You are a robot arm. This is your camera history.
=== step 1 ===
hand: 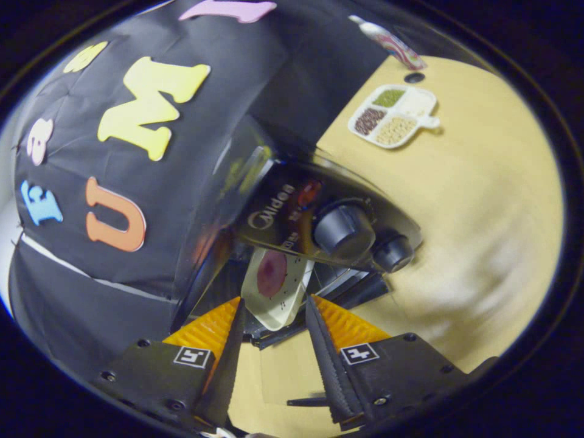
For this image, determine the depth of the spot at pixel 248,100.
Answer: 44.3 cm
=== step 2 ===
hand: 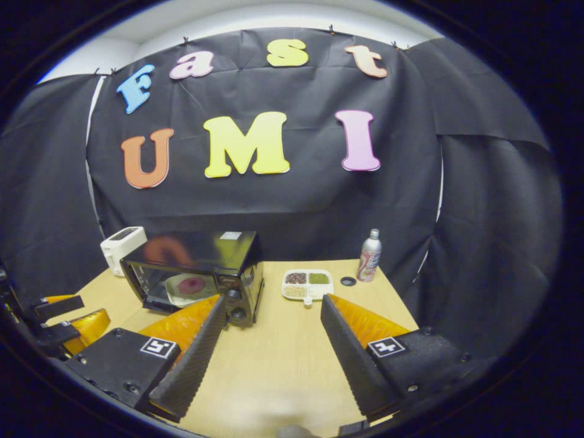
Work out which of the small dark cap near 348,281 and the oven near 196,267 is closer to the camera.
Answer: The oven
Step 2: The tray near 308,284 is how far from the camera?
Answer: 56.3 cm
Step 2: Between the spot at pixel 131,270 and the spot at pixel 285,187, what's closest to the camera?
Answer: The spot at pixel 131,270
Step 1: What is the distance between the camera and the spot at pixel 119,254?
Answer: 50.1 cm
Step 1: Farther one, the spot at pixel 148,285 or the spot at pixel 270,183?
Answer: The spot at pixel 148,285
